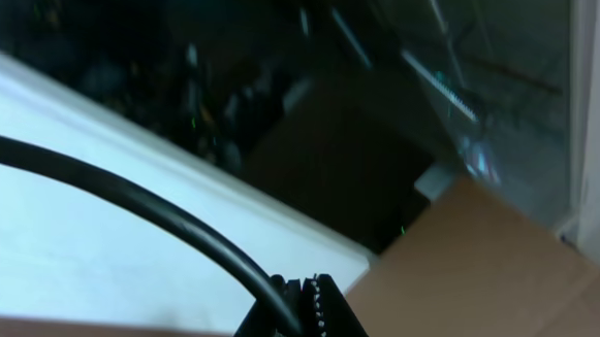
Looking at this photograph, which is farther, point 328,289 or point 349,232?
point 349,232

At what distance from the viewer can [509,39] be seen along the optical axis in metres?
2.600

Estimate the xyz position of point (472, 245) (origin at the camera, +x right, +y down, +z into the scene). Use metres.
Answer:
(0.485, 0.218, 0.934)

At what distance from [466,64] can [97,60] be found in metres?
2.991

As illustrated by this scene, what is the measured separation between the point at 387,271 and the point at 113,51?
1.908 m

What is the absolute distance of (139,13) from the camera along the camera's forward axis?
1.962 m

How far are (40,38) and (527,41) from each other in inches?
123.64

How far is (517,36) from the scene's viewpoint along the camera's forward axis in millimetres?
2536

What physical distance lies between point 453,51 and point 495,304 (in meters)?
2.805

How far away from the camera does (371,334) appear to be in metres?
1.007

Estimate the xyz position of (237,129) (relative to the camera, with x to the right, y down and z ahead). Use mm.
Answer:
(-487, -303, 2604)

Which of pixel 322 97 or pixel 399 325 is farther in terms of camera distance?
pixel 322 97

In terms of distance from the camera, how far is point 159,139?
0.554 metres

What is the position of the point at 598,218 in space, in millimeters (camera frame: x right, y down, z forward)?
(2305, 391, 2552)

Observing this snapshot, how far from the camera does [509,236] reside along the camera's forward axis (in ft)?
2.911

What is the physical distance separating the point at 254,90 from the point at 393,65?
65.13 inches

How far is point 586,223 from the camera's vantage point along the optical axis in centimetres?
245.2

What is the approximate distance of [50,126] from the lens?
43.2cm

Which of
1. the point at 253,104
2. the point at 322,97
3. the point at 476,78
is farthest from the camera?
the point at 476,78

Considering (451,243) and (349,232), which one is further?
(349,232)

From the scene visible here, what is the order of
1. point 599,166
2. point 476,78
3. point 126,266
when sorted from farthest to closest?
point 476,78, point 599,166, point 126,266

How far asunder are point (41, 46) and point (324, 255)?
6.013 feet

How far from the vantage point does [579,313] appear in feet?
2.479
